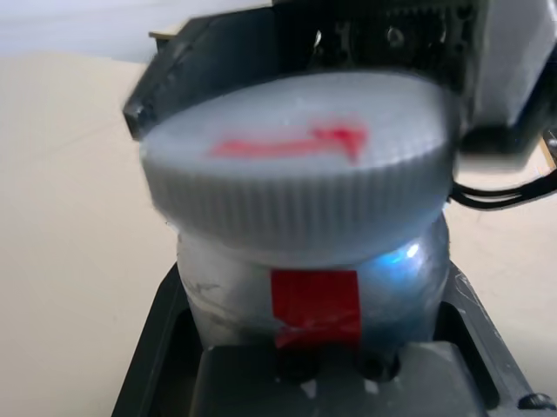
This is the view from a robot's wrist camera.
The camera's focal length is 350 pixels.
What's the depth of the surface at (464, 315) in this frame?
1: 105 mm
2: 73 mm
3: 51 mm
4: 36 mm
2

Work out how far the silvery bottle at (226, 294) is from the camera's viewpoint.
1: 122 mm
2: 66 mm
2

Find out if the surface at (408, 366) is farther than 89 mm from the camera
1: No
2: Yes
1

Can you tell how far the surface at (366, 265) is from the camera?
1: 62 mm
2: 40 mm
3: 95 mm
1

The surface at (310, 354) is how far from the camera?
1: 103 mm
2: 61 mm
2

